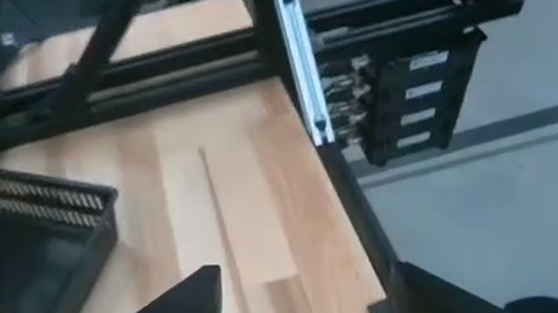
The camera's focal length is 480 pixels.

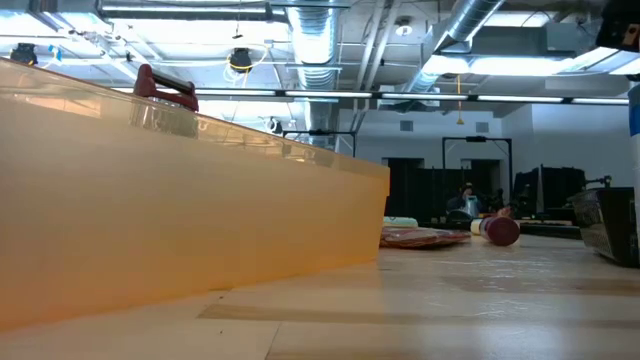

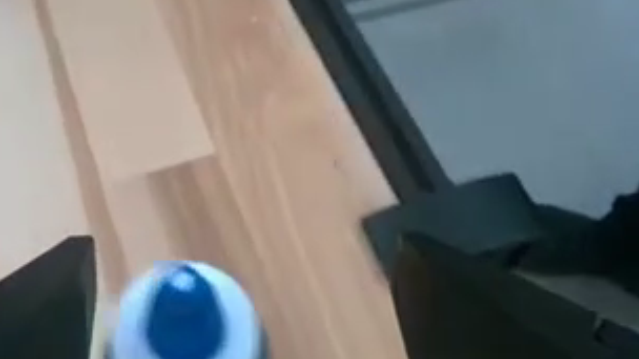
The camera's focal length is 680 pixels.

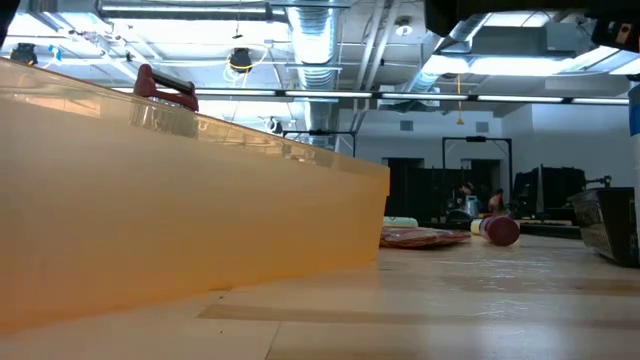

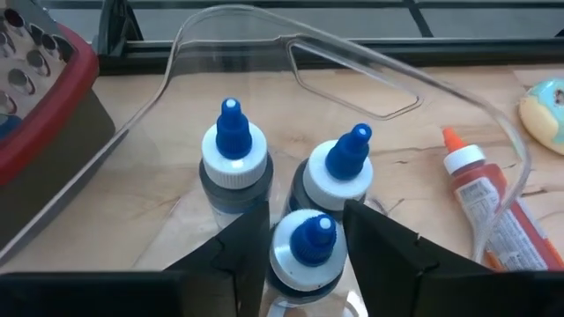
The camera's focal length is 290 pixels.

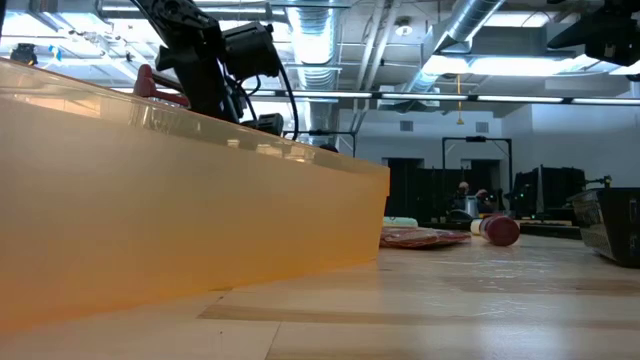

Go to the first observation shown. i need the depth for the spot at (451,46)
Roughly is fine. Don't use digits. fifty-eight centimetres
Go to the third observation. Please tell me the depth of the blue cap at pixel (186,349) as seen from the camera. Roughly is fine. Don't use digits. twelve centimetres
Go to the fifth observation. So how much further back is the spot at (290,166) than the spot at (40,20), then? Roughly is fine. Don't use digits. nine centimetres
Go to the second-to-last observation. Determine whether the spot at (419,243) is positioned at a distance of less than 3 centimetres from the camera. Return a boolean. false
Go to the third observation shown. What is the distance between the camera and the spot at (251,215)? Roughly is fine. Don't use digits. twenty-five centimetres
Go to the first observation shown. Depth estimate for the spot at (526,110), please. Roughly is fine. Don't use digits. one hundred fifty-six centimetres
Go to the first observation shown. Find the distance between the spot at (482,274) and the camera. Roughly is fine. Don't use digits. one hundred eighteen centimetres
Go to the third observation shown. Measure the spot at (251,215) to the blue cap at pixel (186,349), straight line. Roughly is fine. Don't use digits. thirteen centimetres
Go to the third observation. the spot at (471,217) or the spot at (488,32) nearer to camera the spot at (471,217)
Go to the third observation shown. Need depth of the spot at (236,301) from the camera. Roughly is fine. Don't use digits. thirteen centimetres
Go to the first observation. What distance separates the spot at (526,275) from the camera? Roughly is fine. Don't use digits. one hundred sixteen centimetres
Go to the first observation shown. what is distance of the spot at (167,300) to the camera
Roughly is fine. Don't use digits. eight centimetres
